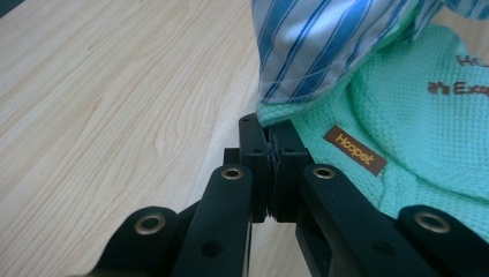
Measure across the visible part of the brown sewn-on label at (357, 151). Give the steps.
Actual size: about 2.8 cm
Edges: (329, 131), (382, 169)
Apparent size = sqrt((382 - 329)^2 + (169 - 131)^2) = 65 px
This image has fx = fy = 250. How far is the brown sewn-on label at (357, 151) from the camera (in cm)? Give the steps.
Distance from the camera = focal length * actual size / apparent size = 250 * 2.8 / 65 = 10.8 cm
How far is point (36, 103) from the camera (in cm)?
20.7
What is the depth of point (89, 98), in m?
0.198
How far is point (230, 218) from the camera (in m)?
0.058
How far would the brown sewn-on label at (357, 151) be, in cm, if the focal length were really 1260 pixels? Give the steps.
Distance from the camera = focal length * actual size / apparent size = 1260 * 2.8 / 65 = 54.3 cm
